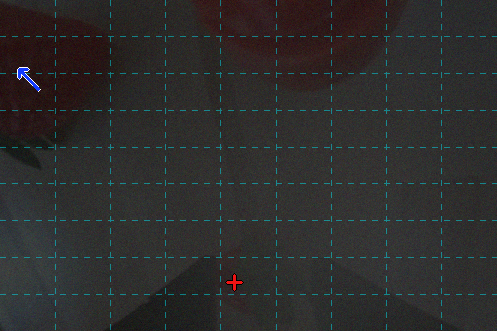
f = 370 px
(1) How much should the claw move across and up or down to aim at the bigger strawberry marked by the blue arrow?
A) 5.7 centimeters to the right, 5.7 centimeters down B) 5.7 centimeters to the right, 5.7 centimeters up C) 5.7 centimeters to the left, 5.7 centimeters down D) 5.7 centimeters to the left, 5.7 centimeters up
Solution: D
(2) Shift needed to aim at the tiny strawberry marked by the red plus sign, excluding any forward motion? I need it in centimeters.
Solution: 0.9 centimeters to the left, 0.3 centimeters down
